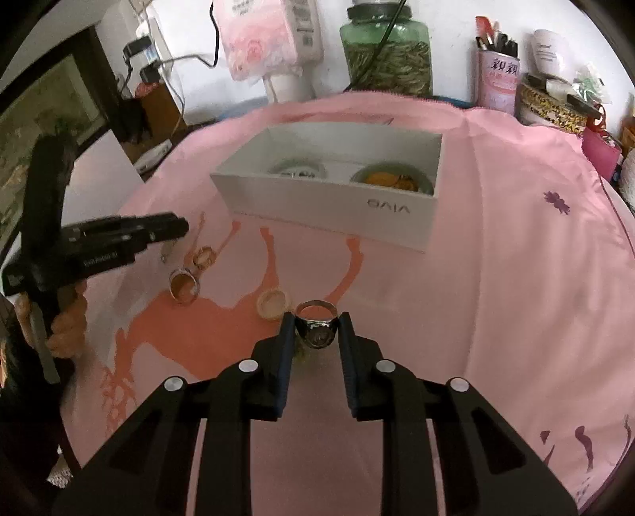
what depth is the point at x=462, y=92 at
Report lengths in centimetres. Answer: The point at x=462, y=92 sits about 25.9 centimetres away.
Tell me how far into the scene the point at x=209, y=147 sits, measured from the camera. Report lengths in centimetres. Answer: It's roughly 35.4 centimetres from the lens.
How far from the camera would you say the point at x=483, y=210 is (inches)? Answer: The point at x=483, y=210 sits about 6.3 inches away.
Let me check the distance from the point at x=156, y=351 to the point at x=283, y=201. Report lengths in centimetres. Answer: approx 15.2 centimetres
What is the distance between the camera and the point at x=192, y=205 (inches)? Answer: Close to 10.0 inches.
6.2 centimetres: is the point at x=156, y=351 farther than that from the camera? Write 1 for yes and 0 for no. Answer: 1
